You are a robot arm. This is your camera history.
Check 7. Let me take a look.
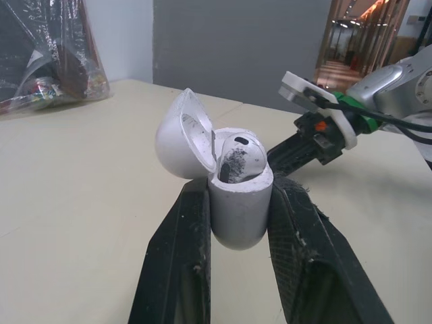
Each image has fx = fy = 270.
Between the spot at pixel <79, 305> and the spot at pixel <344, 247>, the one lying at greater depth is the spot at pixel <79, 305>.
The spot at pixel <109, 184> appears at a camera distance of 291 mm.
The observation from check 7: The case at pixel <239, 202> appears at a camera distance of 77 mm.
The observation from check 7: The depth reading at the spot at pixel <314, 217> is 68 mm.
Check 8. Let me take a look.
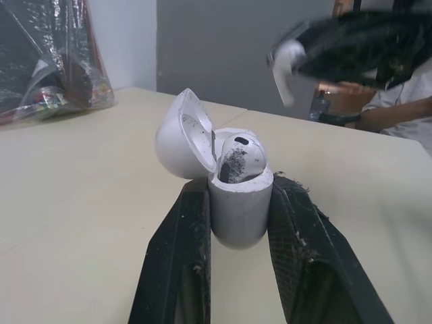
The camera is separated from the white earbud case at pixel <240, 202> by 75 mm.
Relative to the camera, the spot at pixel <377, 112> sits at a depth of 950 mm.
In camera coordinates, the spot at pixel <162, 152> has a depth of 81 mm.
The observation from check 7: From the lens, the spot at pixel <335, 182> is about 336 mm away.
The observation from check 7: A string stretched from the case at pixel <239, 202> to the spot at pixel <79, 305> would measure 153 mm.
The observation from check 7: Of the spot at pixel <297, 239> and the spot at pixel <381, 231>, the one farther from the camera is the spot at pixel <381, 231>.
